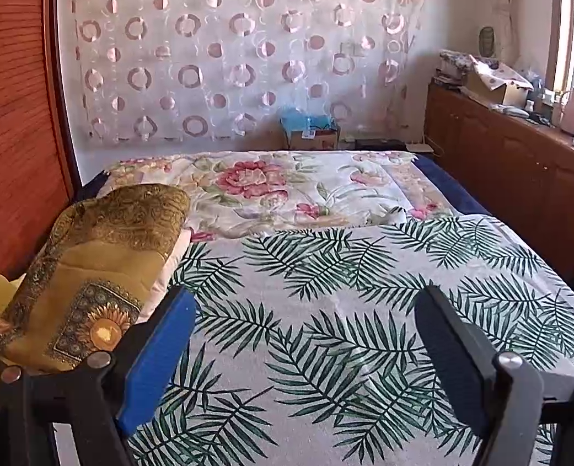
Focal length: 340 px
Q1. I want to know how far the point at column 170, row 153 is from the folded golden blanket located at column 103, row 265. Answer in cm. Number only.
A1. 186.1

Q2. What's the camera depth reading for the floral quilt located at column 257, row 188? Answer in cm. Number only.
A2. 119.6

Q3. Where in the image do you see a cluttered low cabinet, and how far from the camera (in cm)?
A3. column 533, row 166, 123.9 centimeters

Q4. Give a pixel on the palm-leaf sheet, and its distance along the optical axis in cm.
A4. column 340, row 414, 26.2 centimeters

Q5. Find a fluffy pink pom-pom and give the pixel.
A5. no fluffy pink pom-pom visible

